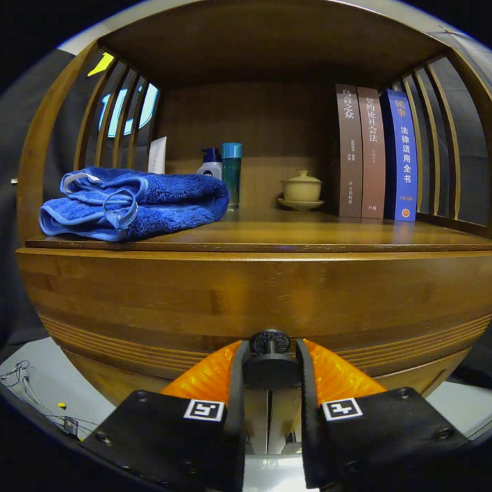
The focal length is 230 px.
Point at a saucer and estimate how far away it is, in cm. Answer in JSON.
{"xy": [301, 206], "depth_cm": 38.6}
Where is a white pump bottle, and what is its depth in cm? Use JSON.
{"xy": [209, 163], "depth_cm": 39.2}
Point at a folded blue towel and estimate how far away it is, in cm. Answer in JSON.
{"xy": [134, 204], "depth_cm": 12.5}
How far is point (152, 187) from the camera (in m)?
0.161
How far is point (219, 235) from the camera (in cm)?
16.8
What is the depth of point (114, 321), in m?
0.131
